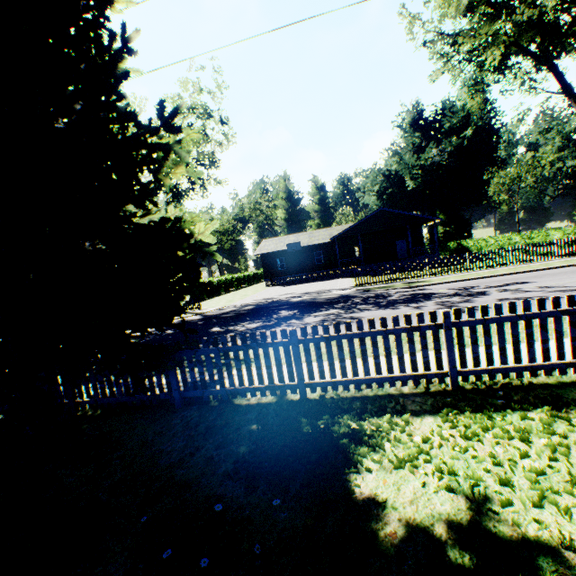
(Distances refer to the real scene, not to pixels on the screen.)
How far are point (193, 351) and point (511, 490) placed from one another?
4849mm

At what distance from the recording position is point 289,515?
282 cm

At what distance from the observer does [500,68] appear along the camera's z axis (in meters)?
21.9

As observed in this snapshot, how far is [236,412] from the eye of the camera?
5.08m

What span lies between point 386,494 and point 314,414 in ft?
5.56

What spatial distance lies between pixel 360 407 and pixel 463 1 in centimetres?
2624

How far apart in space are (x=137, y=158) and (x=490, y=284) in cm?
1475

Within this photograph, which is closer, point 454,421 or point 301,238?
point 454,421

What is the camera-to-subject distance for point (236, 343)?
537 centimetres

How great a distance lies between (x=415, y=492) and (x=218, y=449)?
2.58 metres

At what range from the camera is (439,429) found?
366 centimetres

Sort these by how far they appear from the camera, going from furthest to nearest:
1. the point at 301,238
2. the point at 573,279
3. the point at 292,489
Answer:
the point at 301,238, the point at 573,279, the point at 292,489

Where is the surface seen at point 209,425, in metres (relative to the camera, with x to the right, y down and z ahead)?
(-1.31, 2.29, 4.80)

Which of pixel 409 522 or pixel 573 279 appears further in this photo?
pixel 573 279

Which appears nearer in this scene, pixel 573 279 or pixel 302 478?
pixel 302 478

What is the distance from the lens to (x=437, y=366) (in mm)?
4746

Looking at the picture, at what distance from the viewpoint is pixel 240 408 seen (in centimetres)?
522

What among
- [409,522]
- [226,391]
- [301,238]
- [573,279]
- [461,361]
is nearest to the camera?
[409,522]

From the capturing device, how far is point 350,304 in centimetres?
1412

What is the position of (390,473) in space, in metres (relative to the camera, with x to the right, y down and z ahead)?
(1.11, 2.02, 3.13)

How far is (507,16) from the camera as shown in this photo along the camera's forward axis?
17328 millimetres

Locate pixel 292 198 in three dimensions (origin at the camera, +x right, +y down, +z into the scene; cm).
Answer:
(98, -2157, 6938)

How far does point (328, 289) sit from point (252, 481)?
2004 cm
